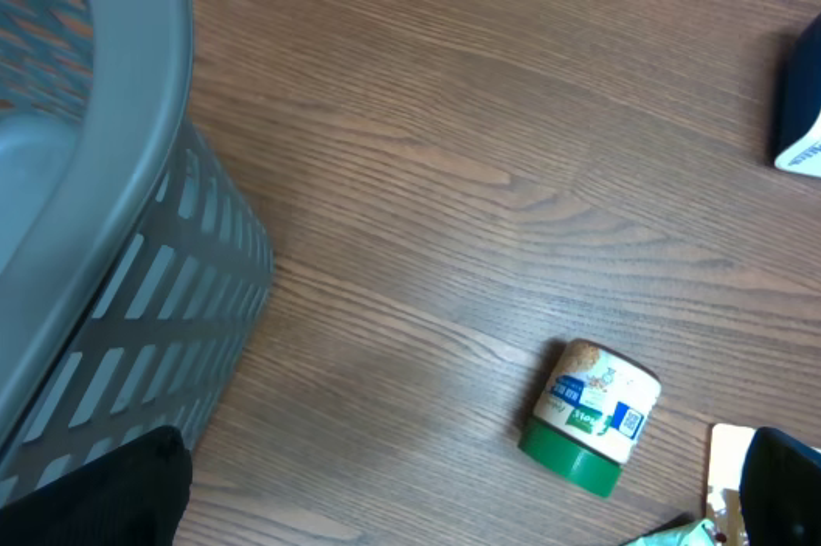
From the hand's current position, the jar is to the right.
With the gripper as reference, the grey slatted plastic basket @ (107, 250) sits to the left.
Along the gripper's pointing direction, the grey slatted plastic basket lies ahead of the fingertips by 20mm.
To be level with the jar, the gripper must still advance 165mm.
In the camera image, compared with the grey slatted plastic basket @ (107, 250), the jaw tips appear lower.
